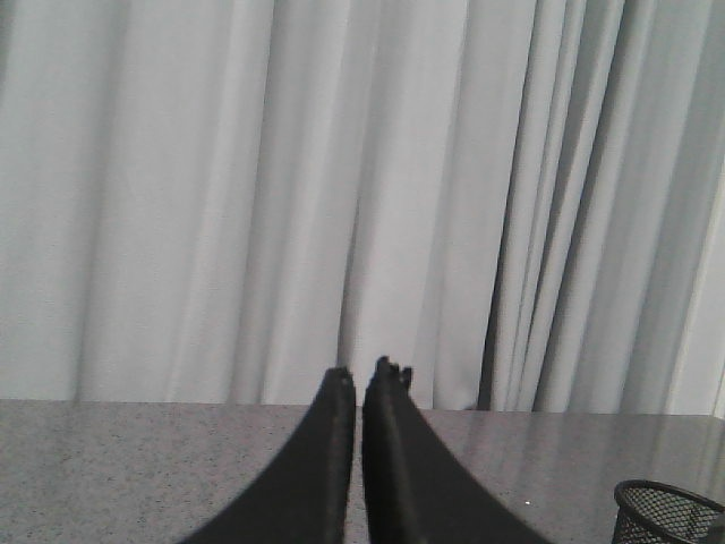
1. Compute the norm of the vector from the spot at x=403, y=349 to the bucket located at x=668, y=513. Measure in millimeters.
~385 mm
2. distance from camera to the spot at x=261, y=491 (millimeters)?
~70 mm
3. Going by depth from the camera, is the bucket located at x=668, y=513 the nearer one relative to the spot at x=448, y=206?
yes
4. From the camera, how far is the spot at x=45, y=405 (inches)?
~21.9 in
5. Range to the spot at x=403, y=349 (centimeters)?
~74.2 cm
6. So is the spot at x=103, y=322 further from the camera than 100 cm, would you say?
no
